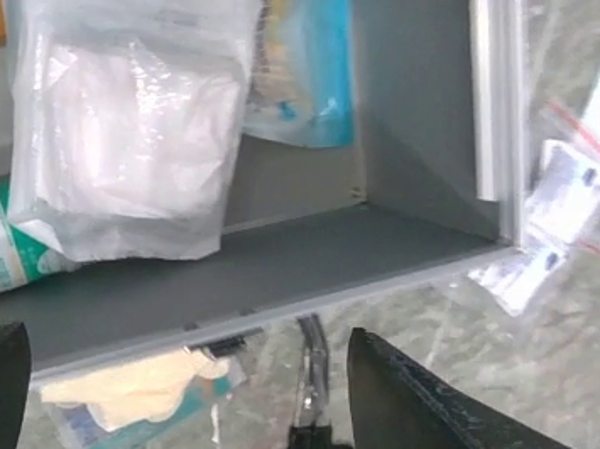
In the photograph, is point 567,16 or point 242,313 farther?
point 567,16

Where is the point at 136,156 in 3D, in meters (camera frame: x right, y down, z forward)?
(-0.063, -0.026, 0.273)

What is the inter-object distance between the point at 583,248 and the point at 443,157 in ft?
0.632

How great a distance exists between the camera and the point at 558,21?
43.2 cm

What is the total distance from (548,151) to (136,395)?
271mm

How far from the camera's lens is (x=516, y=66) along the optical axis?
279mm

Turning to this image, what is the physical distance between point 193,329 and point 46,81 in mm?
104

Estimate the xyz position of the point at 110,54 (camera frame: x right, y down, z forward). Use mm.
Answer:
(-69, -61, 260)

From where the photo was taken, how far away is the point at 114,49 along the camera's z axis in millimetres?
261

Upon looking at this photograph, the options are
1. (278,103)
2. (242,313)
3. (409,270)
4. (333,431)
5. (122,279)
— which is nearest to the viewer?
(242,313)

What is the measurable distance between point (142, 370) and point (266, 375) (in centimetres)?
7.5

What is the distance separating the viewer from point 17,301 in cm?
28.7

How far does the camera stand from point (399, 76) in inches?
13.50

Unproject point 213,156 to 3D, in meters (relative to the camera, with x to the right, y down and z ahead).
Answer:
(-0.035, -0.027, 0.292)

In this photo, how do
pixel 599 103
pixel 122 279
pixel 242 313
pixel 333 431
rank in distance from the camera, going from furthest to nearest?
1. pixel 599 103
2. pixel 333 431
3. pixel 122 279
4. pixel 242 313

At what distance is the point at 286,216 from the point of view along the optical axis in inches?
14.86

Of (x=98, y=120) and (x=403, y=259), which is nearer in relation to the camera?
(x=98, y=120)

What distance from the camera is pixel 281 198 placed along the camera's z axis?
1.231 feet

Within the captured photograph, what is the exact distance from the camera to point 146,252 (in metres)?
0.298

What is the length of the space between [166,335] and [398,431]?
142 millimetres

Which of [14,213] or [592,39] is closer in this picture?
[14,213]

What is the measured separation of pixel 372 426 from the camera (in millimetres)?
128

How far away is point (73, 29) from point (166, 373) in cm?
17.5
